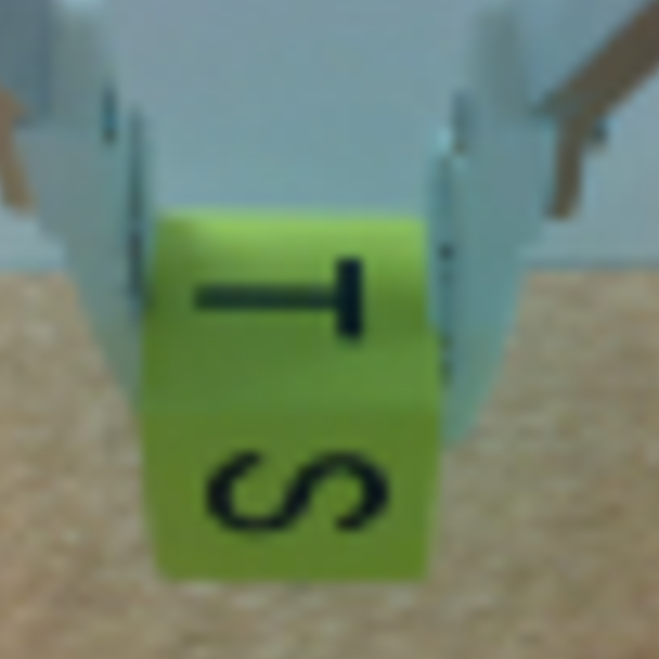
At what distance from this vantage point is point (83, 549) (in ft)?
1.004

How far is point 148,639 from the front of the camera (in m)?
0.288

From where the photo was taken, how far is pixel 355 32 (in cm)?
36.4

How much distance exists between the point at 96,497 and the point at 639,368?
0.484ft

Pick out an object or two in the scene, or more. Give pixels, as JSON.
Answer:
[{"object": "yellow block", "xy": [290, 394]}]

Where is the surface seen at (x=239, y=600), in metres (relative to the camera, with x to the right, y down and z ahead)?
(-0.020, 0.059, 0.296)

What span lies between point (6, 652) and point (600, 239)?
20.6 cm

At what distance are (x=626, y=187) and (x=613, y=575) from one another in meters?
0.126

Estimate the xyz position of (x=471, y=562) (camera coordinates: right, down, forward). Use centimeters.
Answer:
(3.2, 5.3, 30.8)

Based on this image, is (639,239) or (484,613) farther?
(639,239)

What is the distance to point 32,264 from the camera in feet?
1.244

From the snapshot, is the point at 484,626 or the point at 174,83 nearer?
the point at 484,626

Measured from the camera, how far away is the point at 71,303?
370 millimetres

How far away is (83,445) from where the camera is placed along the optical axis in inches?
13.02

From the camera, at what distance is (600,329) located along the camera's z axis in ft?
1.230

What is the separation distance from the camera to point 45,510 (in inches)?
12.38

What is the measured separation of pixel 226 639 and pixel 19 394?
9.3cm

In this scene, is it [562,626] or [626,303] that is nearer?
[562,626]
